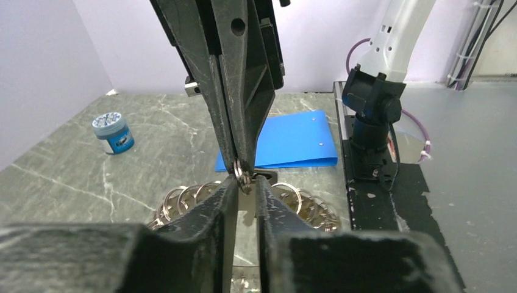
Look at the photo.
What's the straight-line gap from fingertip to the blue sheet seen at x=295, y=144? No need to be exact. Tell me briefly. From the end effector fingertips to the blue sheet seen at x=295, y=144 it is 37 centimetres.
